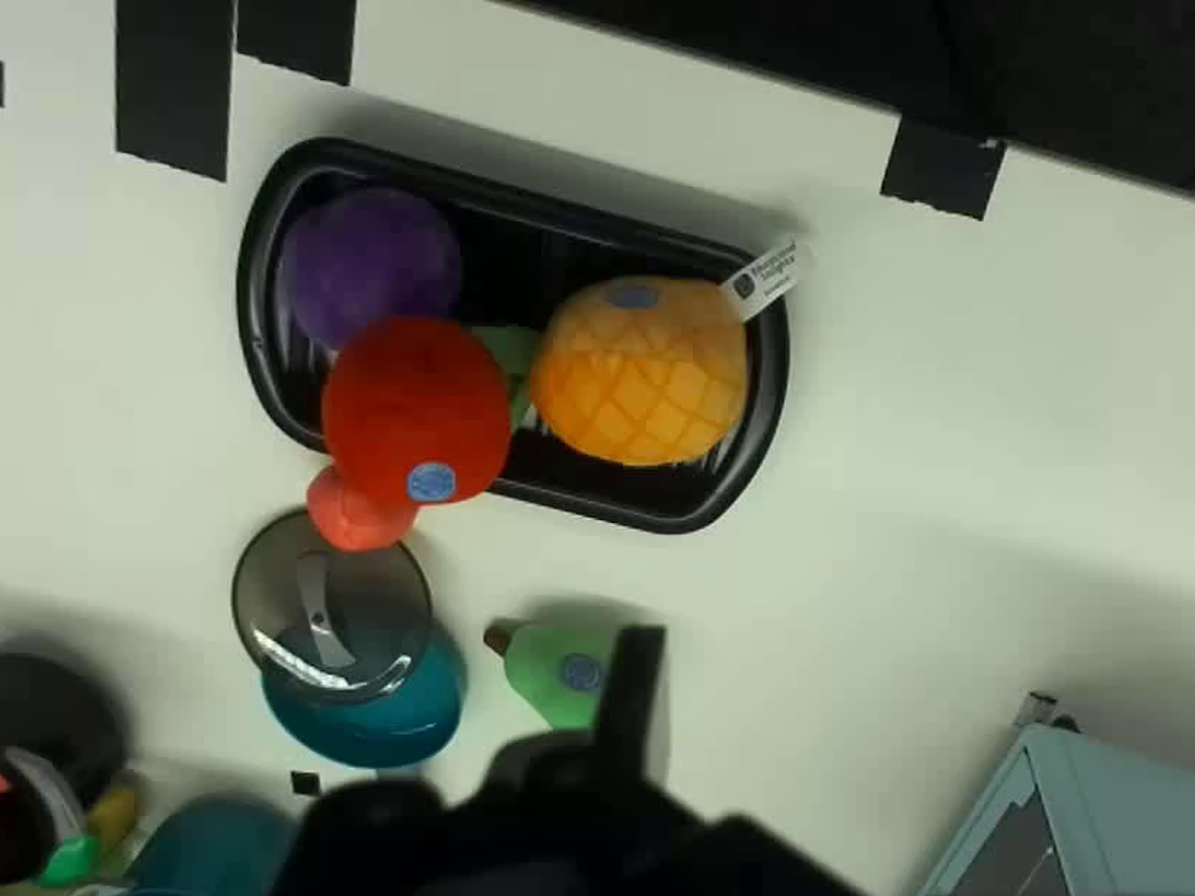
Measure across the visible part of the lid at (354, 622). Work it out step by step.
Real size: about 10.9 cm
Edge pixels: (235, 581), (427, 648)
Size in the image = sqrt((427 - 235)^2 + (648 - 581)^2) = 203 px
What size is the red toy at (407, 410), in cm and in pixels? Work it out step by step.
Real size: about 7.5 cm
Edge pixels: (322, 417), (508, 403)
Size in the image = sqrt((508 - 322)^2 + (417 - 403)^2) = 187 px
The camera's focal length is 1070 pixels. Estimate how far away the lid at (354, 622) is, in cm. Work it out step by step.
Distance from the camera = focal length * real size / size in the image = 1070 * 10.9 / 203 = 57.5 cm
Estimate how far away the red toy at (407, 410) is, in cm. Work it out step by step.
Distance from the camera = focal length * real size / size in the image = 1070 * 7.5 / 187 = 42.9 cm
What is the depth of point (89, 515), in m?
0.59
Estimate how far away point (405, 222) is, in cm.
45.2
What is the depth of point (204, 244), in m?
0.51
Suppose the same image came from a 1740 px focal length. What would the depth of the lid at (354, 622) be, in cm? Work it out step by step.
Distance from the camera = focal length * real size / size in the image = 1740 * 10.9 / 203 = 93.4 cm
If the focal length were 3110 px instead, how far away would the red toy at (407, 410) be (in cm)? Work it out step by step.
Distance from the camera = focal length * real size / size in the image = 3110 * 7.5 / 187 = 124.7 cm
